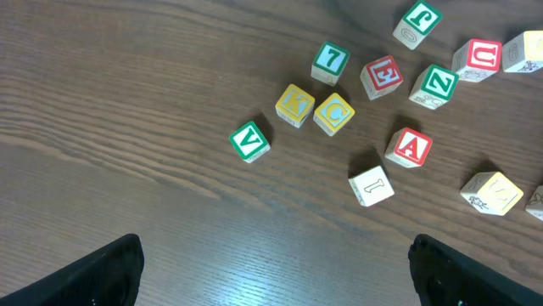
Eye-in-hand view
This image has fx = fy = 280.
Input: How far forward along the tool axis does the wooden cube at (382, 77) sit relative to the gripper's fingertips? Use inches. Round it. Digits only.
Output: 8
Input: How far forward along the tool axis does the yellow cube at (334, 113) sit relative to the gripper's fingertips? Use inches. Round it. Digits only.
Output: 8
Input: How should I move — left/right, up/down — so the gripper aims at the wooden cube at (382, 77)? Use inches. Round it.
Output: 4 right / 1 up
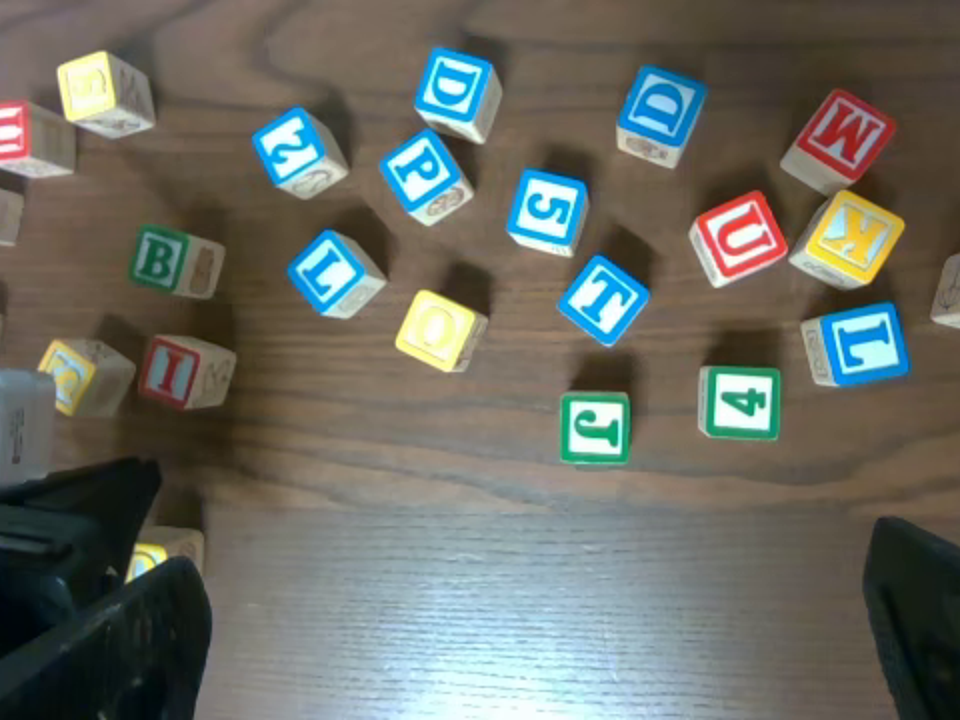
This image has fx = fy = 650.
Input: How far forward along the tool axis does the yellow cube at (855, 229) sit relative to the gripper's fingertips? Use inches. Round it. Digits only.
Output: 8
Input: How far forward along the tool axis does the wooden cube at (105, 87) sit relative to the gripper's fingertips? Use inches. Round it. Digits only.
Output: 11
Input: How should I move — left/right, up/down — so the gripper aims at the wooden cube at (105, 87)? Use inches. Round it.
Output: 8 left / 2 up
